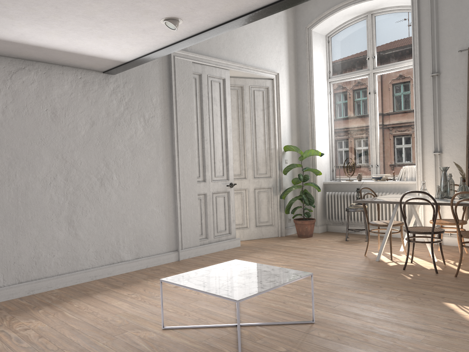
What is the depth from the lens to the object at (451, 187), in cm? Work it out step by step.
Edge pixels: (450, 173), (450, 198)
Real size across the line of sight ≈ 30.1 cm
Apparent size = 198 - 173 = 25 px
Focal length ≈ 410 px
Depth = focal length × real size / apparent size = 410 × 30.1 / 25 = 493.6 cm
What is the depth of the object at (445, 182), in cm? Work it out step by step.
Edge pixels: (444, 166), (443, 198)
Real size across the line of sight ≈ 39.1 cm
Apparent size = √((444 - 443)² + (198 - 166)²) = 32 px
Depth = focal length × real size / apparent size = 410 × 39.1 / 32 = 501.0 cm
